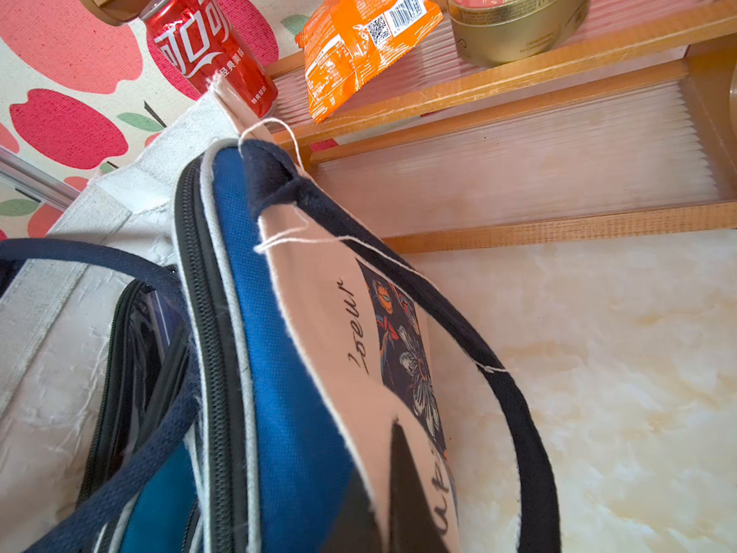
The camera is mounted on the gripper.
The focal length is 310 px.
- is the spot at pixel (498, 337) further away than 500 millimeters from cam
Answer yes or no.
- No
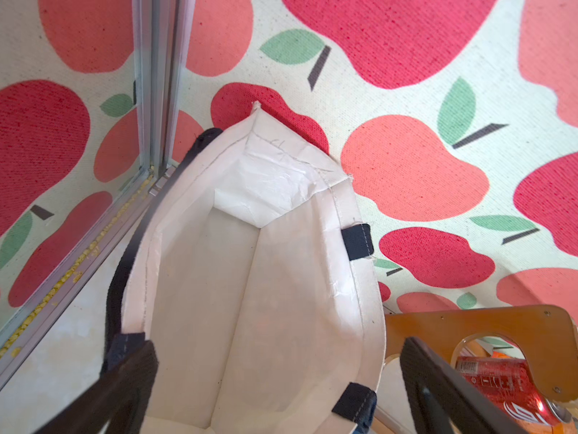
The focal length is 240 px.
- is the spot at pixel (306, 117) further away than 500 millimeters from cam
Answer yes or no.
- No
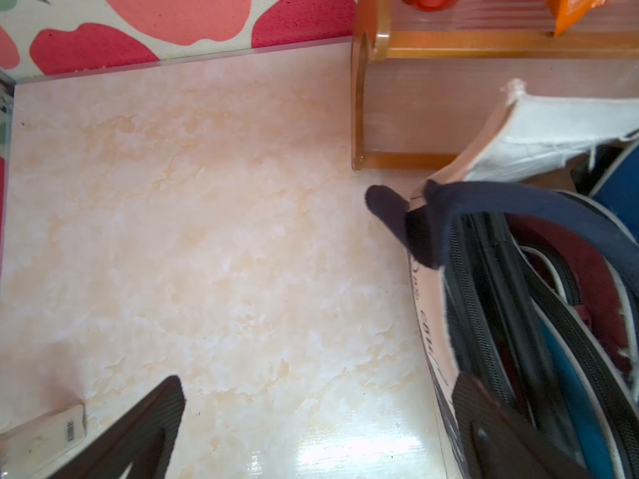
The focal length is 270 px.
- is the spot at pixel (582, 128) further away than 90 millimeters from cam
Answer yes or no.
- Yes
